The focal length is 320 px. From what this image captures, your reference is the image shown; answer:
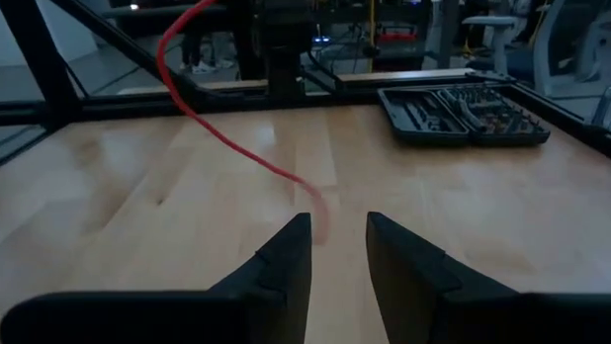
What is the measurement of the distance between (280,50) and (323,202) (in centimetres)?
28.3

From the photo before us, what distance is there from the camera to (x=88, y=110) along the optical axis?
1.714ft

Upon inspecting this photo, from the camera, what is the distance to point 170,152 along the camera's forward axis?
410 millimetres

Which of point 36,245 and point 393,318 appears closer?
point 393,318

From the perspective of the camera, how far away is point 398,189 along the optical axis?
12.39 inches

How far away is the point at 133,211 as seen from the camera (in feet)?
1.01

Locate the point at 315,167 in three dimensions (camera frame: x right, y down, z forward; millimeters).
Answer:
(12, -5, 359)

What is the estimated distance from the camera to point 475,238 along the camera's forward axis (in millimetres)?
252

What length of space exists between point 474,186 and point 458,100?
17.0 centimetres

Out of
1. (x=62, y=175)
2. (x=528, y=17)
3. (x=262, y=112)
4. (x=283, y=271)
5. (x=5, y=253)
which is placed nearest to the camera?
(x=283, y=271)

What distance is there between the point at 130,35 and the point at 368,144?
30.75 inches

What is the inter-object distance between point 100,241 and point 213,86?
0.42 m

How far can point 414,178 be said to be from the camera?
12.94 inches

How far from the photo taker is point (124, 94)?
0.57 meters

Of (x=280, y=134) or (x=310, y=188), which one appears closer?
(x=310, y=188)

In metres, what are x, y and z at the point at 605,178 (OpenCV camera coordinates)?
(0.296, 0.006, 0.311)

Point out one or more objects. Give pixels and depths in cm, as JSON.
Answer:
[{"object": "tool tray", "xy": [462, 113], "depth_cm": 41.5}]

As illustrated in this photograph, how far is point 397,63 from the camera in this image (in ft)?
9.15
